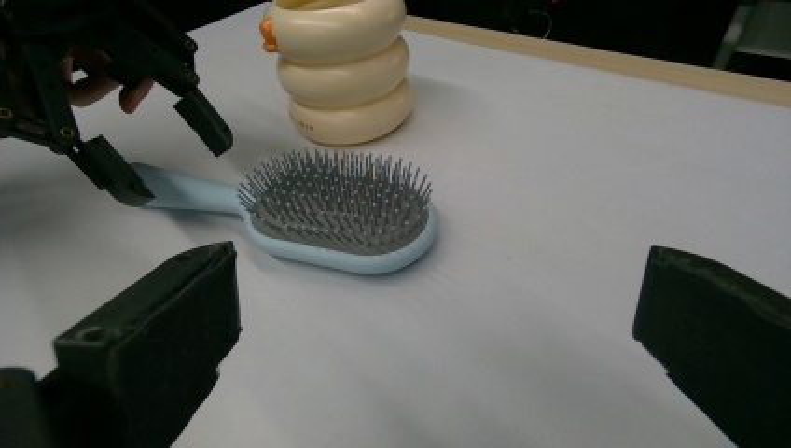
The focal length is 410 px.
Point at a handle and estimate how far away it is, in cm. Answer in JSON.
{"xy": [185, 191], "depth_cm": 26.6}
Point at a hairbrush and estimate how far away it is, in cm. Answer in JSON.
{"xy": [333, 208], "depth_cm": 22.9}
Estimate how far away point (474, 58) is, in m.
0.418
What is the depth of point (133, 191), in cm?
21.4
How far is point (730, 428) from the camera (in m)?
0.072
